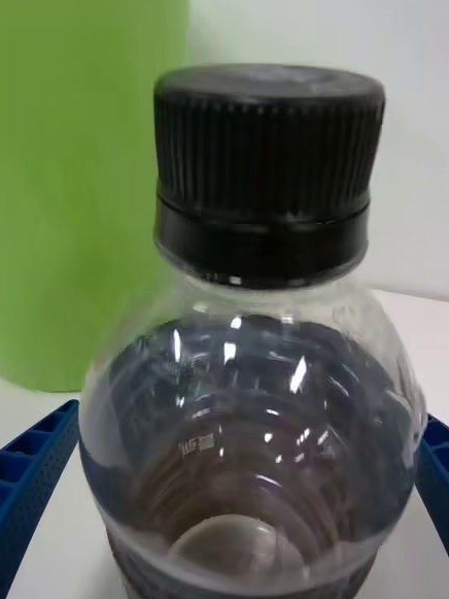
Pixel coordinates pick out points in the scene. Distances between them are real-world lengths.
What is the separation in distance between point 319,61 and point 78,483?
277 millimetres

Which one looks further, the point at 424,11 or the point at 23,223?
the point at 424,11

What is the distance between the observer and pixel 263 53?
255mm

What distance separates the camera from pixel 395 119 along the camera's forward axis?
0.846 feet

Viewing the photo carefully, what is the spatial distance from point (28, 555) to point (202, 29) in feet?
0.989

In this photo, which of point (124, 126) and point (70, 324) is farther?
point (70, 324)

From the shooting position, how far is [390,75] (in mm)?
245

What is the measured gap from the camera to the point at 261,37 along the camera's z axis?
9.87 inches

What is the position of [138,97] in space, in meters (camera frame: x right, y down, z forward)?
(-0.035, -0.082, 0.163)

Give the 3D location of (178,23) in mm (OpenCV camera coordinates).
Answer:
(-20, -121, 174)

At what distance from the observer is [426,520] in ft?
0.592

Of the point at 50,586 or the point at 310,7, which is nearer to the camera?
the point at 50,586

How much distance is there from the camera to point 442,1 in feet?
0.721

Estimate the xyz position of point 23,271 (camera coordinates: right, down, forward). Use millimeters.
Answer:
(-92, -13, 184)

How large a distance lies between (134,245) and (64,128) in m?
0.063

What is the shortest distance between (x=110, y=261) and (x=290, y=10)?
0.617 feet

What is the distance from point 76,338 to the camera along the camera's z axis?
21.2 centimetres

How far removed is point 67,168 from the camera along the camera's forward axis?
162mm

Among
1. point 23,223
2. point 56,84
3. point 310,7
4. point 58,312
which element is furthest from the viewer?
point 310,7

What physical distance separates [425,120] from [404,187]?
0.045 m

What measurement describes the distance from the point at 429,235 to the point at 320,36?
0.156 meters

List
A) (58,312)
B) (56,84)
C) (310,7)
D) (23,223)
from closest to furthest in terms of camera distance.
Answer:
(56,84), (23,223), (58,312), (310,7)

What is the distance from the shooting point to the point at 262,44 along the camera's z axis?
0.253 meters
